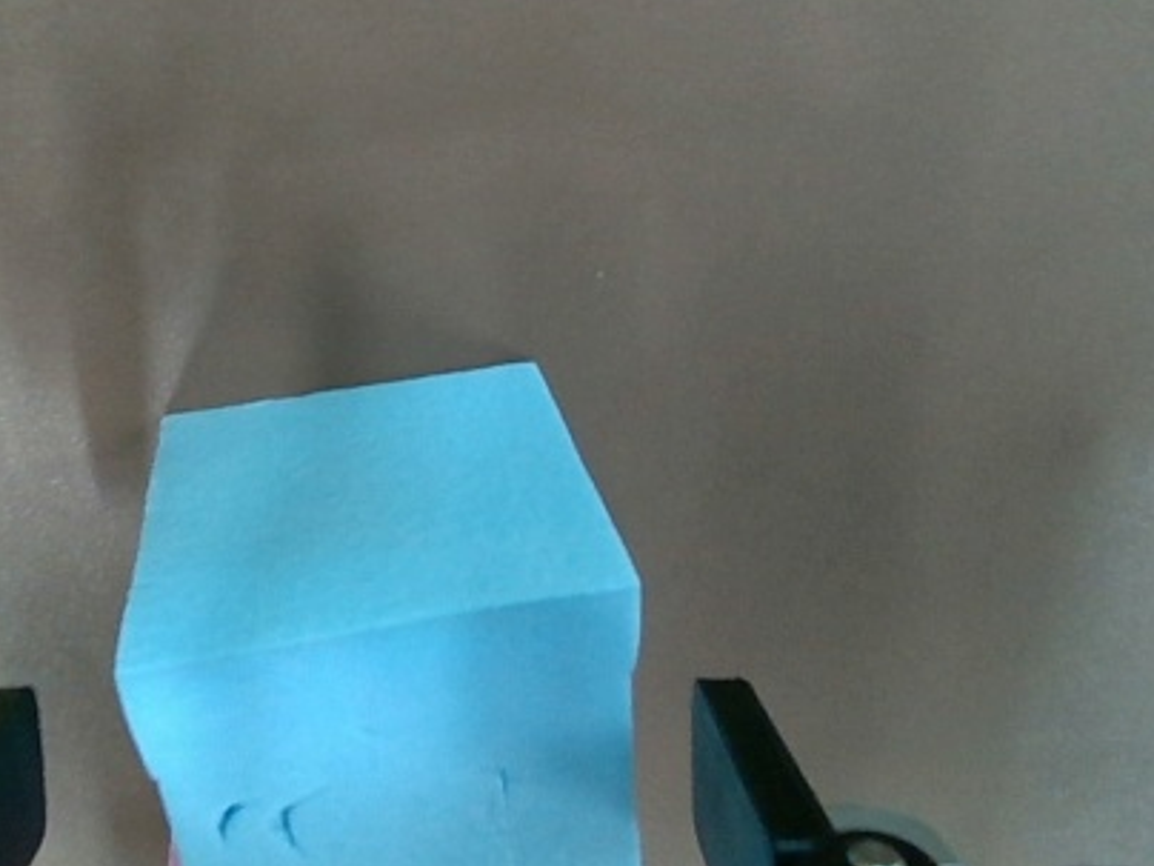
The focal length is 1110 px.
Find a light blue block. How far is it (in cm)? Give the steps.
Pixel: (381, 644)
Endpoints: (130, 724), (636, 650)
Span in pixels = √((636 - 130)² + (724 - 650)²) = 511 px
True span ≈ 5.5 cm
Distance = focal length × true span / span in pixels = 1110 × 5.5 / 511 = 11.9 cm
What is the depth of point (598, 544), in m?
0.127
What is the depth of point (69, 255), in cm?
15.8
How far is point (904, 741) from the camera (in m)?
0.216
